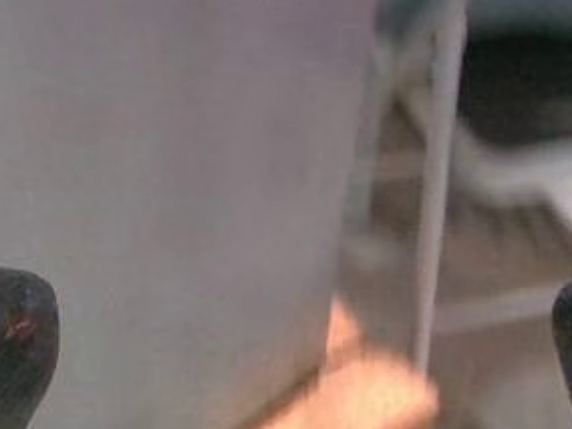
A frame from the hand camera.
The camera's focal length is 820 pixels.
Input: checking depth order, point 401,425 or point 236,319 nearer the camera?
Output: point 236,319
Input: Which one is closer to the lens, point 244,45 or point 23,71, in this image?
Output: point 23,71
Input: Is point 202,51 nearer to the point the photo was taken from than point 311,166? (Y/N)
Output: Y
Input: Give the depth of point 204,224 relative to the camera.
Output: 20.3 in
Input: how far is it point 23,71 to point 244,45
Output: 5.5 in
